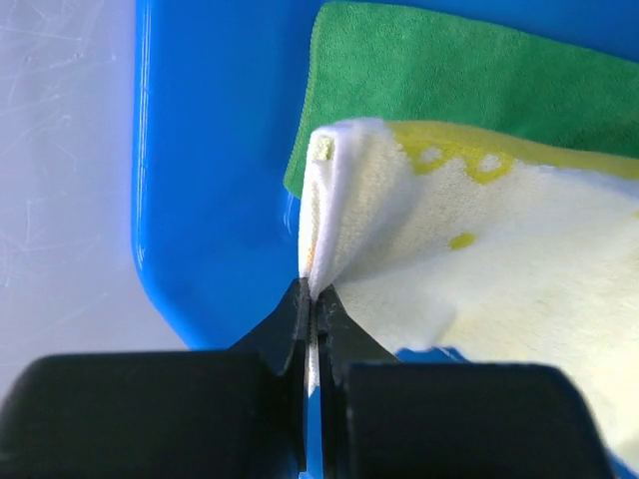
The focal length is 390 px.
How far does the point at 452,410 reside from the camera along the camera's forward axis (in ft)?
0.10

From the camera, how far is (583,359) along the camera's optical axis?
18.4 cm

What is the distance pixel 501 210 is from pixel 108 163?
0.750 feet

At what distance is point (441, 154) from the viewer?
12.9 cm

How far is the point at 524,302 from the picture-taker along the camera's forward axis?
18.1cm

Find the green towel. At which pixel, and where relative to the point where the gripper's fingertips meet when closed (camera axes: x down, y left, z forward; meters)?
(449, 79), offset (-0.111, -0.074, 0.068)

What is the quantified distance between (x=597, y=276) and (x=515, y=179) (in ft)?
0.22

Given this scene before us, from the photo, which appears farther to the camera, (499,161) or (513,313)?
(513,313)

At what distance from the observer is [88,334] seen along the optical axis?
0.30m

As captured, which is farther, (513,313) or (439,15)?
(439,15)

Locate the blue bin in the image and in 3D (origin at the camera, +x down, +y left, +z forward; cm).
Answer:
(199,150), at (-6.1, 8.0, 25.6)

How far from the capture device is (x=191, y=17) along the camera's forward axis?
21.1cm

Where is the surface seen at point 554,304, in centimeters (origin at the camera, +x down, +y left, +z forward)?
(2.9, -10.8, 17.9)

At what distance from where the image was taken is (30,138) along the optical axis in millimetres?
209

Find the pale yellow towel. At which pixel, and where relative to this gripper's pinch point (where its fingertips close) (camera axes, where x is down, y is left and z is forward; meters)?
(518, 268), offset (-0.008, -0.091, 0.026)

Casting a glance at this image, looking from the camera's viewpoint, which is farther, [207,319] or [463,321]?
[207,319]

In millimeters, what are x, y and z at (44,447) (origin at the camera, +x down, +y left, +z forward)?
(16, 21, 30)

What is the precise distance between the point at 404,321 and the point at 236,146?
0.579ft

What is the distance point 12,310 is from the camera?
0.25 meters

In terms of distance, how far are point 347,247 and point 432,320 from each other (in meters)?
0.07
